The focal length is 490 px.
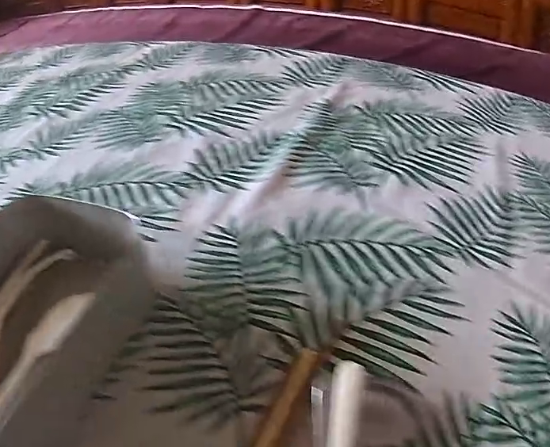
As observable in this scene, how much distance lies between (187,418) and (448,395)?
143 millimetres

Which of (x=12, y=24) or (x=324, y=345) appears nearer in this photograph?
(x=324, y=345)

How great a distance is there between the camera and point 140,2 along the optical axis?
1.353 m

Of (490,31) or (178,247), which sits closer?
(178,247)

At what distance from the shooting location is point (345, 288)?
0.302 meters

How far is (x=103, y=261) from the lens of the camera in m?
0.318

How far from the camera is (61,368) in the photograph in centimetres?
21.5

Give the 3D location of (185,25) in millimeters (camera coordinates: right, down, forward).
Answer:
(-201, -482, 1090)

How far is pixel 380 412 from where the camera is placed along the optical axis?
0.236m

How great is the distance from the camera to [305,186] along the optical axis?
1.260 feet

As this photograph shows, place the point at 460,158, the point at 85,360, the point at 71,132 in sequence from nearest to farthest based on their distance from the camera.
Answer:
the point at 85,360 < the point at 460,158 < the point at 71,132

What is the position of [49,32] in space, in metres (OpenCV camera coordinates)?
(-0.620, -0.585, 1.228)

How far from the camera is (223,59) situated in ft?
1.970

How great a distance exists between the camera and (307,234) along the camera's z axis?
34.2cm

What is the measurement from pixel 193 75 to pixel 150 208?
10.19 inches

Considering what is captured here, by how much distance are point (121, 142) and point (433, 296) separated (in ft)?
1.048

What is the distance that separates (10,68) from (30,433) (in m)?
0.698

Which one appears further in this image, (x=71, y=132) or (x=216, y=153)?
(x=71, y=132)

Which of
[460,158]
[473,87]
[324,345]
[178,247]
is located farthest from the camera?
[473,87]

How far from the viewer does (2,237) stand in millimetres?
301

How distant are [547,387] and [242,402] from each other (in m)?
0.179

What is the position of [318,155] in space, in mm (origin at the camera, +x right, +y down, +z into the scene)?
(37, -59, 420)

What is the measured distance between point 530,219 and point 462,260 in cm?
9.1
